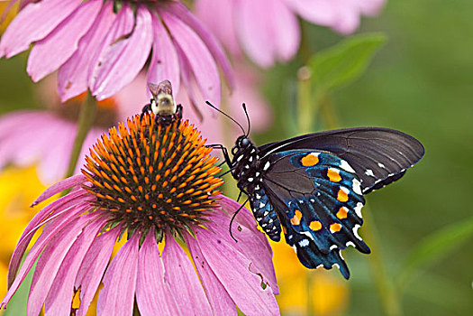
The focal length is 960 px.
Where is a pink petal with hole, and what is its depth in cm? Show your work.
Position in the image: (246, 239)
Opposite edges: (220, 196), (278, 292)
Size in the image = √((278 − 220)² + (292 − 196)²) = 112 px
True size ≈ 3.2 cm
Depth = focal length × true size ÷ size in the image = 960 × 3.2 ÷ 112 = 27.4 cm
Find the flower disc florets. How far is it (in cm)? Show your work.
Position in the image: (154, 175)
Opposite edges: (87, 161), (219, 191)
Size in the image = √((219 − 87)² + (191 − 161)²) = 135 px
True size ≈ 3.9 cm
Depth = focal length × true size ÷ size in the image = 960 × 3.9 ÷ 135 = 27.7 cm
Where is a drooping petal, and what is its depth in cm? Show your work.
Position in the image: (38, 224)
Opposite edges: (8, 285), (82, 190)
Size in the image = √((82 − 8)² + (285 − 190)²) = 120 px
True size ≈ 3.1 cm
Depth = focal length × true size ÷ size in the image = 960 × 3.1 ÷ 120 = 24.8 cm
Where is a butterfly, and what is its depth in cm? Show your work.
Position in the image: (321, 185)
Opposite edges: (250, 207), (423, 153)
Size in the image = √((423 − 250)² + (207 − 153)²) = 181 px
True size ≈ 5.4 cm
Depth = focal length × true size ÷ size in the image = 960 × 5.4 ÷ 181 = 28.6 cm
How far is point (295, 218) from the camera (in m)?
0.289
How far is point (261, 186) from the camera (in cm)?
29.9
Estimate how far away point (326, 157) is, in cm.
29.0
